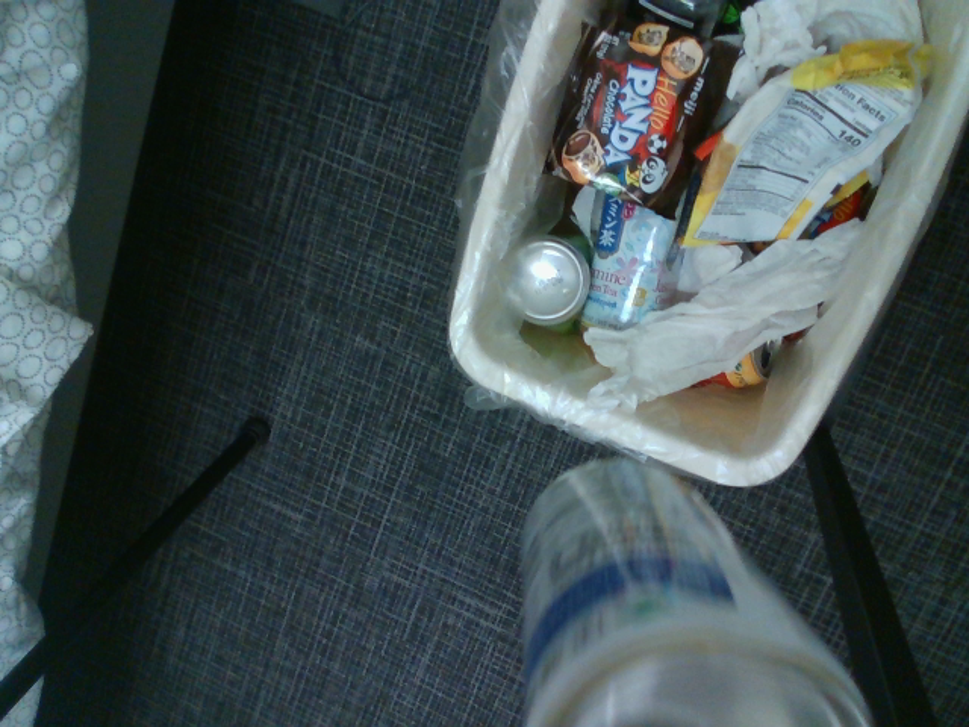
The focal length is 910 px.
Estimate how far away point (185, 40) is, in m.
0.967
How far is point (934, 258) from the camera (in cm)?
83.1
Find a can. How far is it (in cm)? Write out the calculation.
Location: (547, 276)
Edge pixels: (545, 235), (545, 326)
Size in the image = 326 - 235 = 91 px
Real size ≈ 5.6 cm
Depth = focal length * real size / size in the image = 910 * 5.6 / 91 = 56.0 cm
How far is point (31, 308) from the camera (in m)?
0.608
